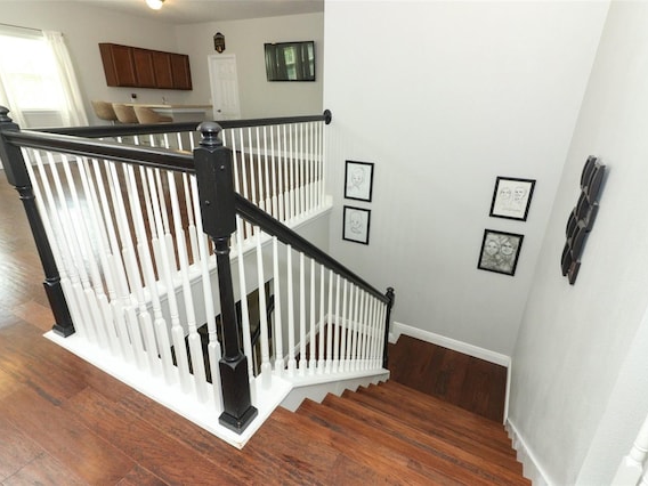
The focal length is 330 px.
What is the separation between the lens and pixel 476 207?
10.3 ft

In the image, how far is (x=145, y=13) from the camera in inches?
251

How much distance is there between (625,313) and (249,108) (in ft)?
23.2

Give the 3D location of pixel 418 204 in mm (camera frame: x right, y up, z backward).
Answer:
(981, 398, -3421)

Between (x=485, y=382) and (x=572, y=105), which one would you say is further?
(x=485, y=382)

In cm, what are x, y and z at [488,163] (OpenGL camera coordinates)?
(149, 72, -296)

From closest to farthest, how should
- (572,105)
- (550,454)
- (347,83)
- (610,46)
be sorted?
1. (550,454)
2. (610,46)
3. (572,105)
4. (347,83)

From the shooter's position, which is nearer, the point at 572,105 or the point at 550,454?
the point at 550,454

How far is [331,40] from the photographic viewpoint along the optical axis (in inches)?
130

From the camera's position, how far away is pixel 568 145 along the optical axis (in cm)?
262

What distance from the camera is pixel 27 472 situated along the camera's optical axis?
1.10 metres

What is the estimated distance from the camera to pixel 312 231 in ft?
12.3

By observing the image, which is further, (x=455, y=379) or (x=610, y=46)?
(x=455, y=379)

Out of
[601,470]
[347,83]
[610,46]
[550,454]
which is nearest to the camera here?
[601,470]

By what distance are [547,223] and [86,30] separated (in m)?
7.75

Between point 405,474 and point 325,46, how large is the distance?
3573 millimetres

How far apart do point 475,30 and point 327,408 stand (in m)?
3.03

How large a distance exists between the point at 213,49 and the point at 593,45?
22.4ft

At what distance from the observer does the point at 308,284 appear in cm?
381

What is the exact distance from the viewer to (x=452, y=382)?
134 inches

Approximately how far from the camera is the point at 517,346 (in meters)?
3.24

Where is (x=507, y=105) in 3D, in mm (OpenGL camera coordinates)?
(1535, 1152, -2748)

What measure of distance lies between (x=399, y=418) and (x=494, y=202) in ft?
6.79
